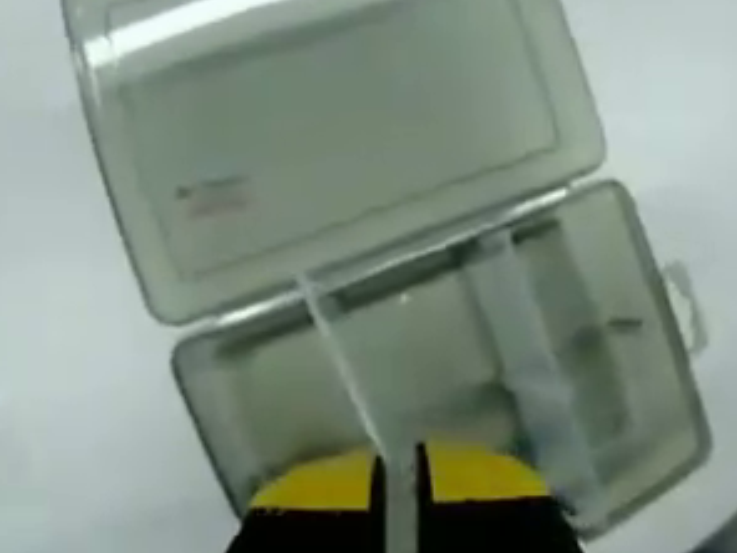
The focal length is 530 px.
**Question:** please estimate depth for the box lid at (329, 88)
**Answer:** 16.4 cm

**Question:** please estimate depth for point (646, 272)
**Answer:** 17.2 cm

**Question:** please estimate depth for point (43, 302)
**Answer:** 19.1 cm

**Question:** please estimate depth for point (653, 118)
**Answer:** 22.9 cm

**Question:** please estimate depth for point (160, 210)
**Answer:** 15.7 cm

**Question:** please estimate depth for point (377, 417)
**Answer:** 20.2 cm

